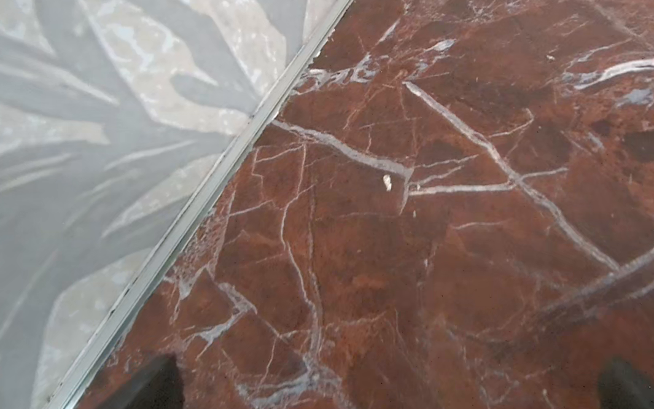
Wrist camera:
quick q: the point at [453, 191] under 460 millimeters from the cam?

Yes

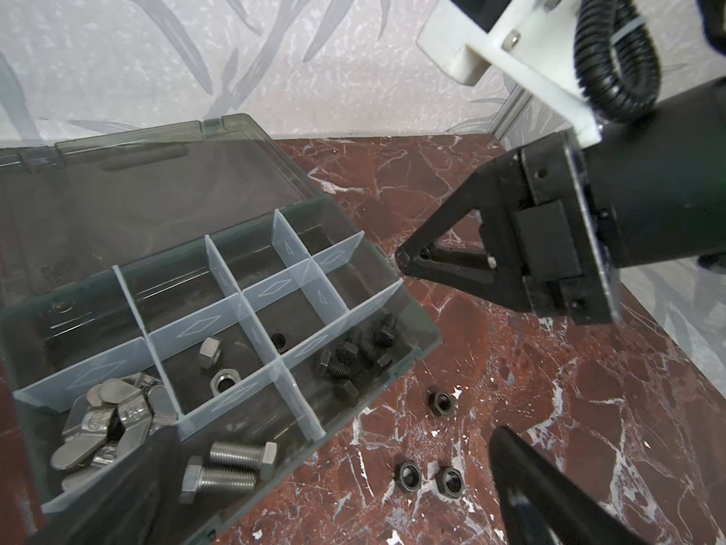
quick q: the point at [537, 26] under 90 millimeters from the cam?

No

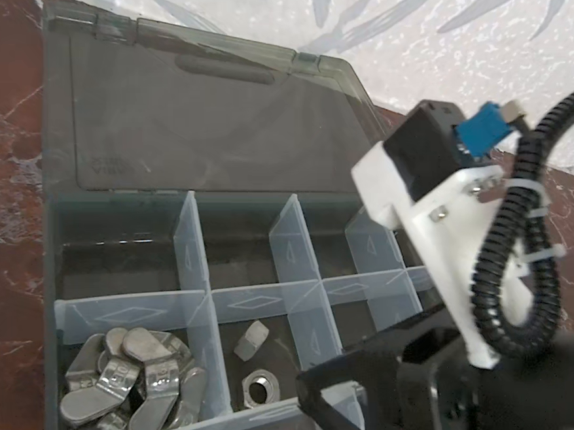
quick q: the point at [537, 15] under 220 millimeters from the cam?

No

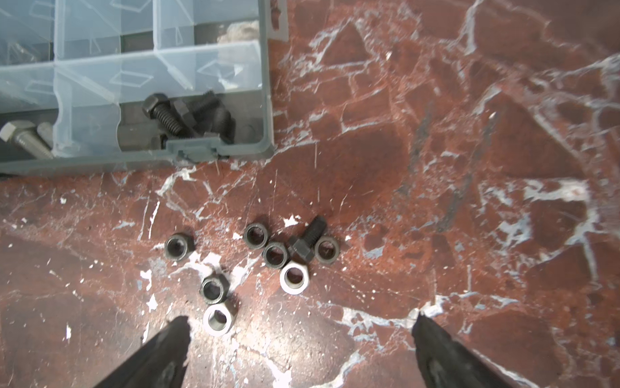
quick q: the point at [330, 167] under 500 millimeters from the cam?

Yes

